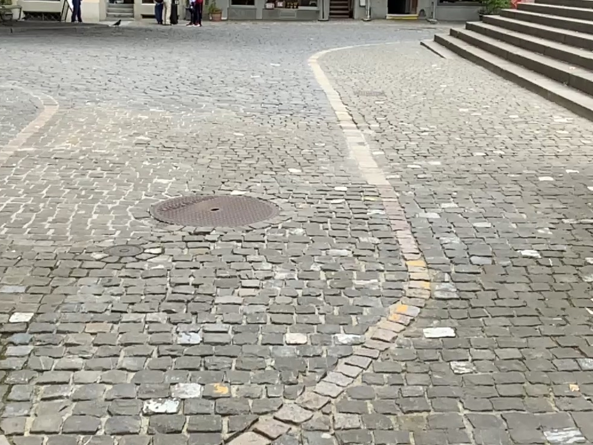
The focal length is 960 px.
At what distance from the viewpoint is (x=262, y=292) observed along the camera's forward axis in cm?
415

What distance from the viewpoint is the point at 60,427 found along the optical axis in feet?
9.63

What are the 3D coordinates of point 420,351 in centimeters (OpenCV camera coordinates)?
(46, 47, 356)

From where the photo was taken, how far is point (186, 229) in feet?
16.3

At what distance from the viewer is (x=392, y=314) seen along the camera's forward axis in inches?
154

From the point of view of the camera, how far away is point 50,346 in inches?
139

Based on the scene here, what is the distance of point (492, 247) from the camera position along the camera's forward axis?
4.81 metres

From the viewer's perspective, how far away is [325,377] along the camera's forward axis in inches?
131

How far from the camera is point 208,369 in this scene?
11.1ft

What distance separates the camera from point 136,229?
495 centimetres
